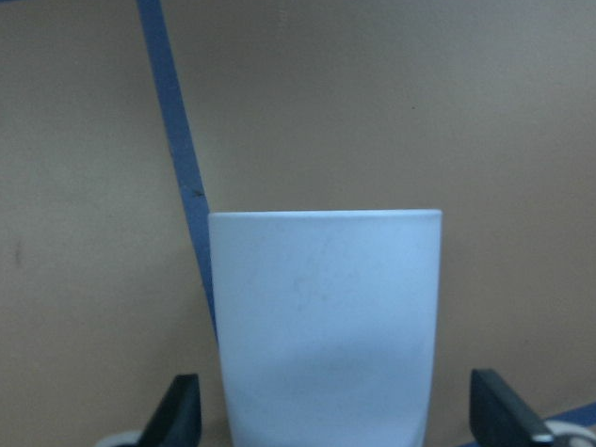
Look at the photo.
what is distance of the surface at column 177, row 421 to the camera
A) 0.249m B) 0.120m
B)
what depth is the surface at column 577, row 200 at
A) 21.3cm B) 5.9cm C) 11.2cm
A)
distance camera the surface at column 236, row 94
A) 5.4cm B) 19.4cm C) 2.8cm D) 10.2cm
B)
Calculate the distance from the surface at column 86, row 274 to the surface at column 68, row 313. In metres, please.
0.017m
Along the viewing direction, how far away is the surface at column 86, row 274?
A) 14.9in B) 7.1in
B)
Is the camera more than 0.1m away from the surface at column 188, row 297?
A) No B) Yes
B)
